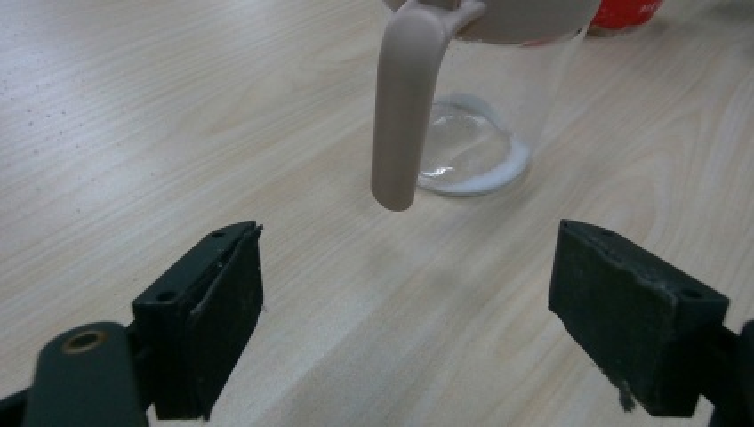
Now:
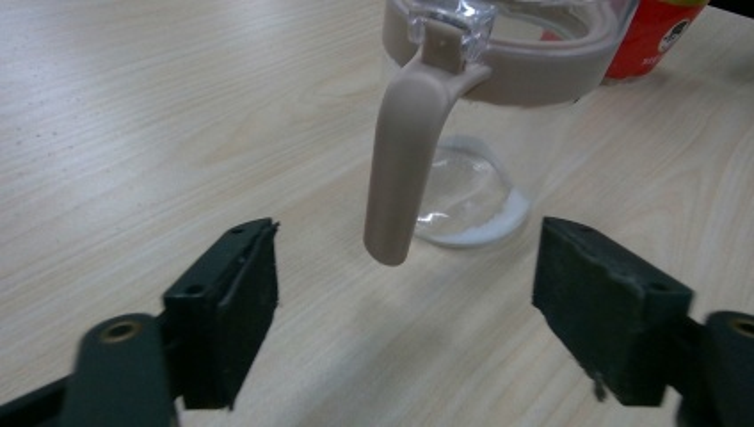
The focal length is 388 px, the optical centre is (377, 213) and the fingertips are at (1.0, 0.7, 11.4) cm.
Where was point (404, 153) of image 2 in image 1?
[405, 93]
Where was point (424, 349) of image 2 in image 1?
[434, 289]
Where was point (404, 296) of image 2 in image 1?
[413, 242]
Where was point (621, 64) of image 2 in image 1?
[618, 13]
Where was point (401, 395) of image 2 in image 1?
[414, 331]
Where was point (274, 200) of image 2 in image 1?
[282, 162]
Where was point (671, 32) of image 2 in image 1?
out of view
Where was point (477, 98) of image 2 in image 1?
[473, 37]
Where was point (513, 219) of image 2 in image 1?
[514, 166]
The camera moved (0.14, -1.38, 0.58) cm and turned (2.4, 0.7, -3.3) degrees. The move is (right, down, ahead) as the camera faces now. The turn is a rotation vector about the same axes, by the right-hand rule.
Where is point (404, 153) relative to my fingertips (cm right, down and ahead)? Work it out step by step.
Same point in image 1: (405, 93)
Lens distortion: small
Without the rotation = (405, 93) rotated by (-2.4, -0.7, 3.3) degrees = (406, 112)
Parallax in y = 112 - 153 = -41 px
Pixels from centre = 112 - 213 = -101 px
Depth = (focal length · move down - pixels from centre · move ahead) / parallax = (388 · (-1.38) - (-101) · 0.58) / (-41) = (-535.44 - (-58.58)) / (-41) = -476.86 / (-41) = 11.6 cm
Right of the camera = (x - centre x) · depth / focal length = (404 - 377) · 11.6 / 388 = 0.8 cm
Down from the camera = (y - centre y) · depth / focal length = (153 - 213) · 11.6 / 388 = -1.8 cm
Offset = (right, down, depth) - fingertips = (0.8, -1.8, 11.6) - (1.0, 0.7, 11.4) = (-0.2, -2.5, 0.2) cm
Would closing now pinch that exact spot? no
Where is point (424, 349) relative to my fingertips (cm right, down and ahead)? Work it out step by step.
Same point in image 1: (434, 289)
Lens distortion: small
Without the rotation = (434, 289) rotated by (-2.4, -0.7, 3.3) degrees = (425, 309)
Parallax in y = 309 - 349 = -40 px
Pixels from centre = 309 - 213 = 96 px
Depth = (focal length · move down - pixels from centre · move ahead) / parallax = (388 · (-1.38) - 96 · 0.58) / (-40) = (-535.44 - 55.68) / (-40) = -591.12 / (-40) = 14.8 cm
Right of the camera = (x - centre x) · depth / focal length = (424 - 377) · 14.8 / 388 = 1.8 cm
Down from the camera = (y - centre y) · depth / focal length = (349 - 213) · 14.8 / 388 = 5.2 cm
Offset = (right, down, depth) - fingertips = (1.8, 5.2, 14.8) - (1.0, 0.7, 11.4) = (0.8, 4.5, 3.4) cm
Would closing now pinch that exact spot? no
